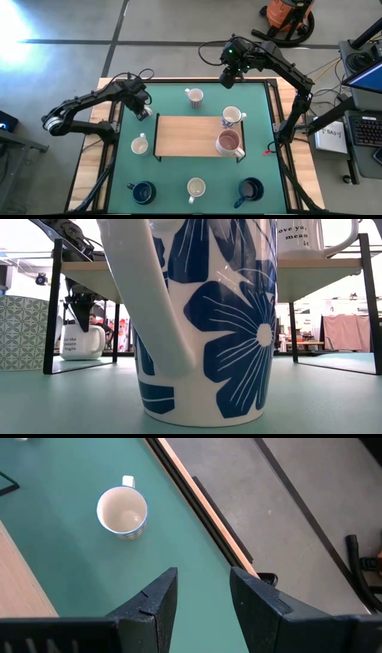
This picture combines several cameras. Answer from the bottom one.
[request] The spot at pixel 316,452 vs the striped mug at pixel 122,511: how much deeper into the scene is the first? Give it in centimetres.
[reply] 125.4
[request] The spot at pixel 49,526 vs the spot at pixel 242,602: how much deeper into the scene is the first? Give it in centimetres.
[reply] 30.6
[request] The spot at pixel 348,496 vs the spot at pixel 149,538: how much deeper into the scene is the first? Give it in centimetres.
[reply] 121.9
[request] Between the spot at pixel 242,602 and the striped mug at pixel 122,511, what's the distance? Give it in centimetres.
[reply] 37.5
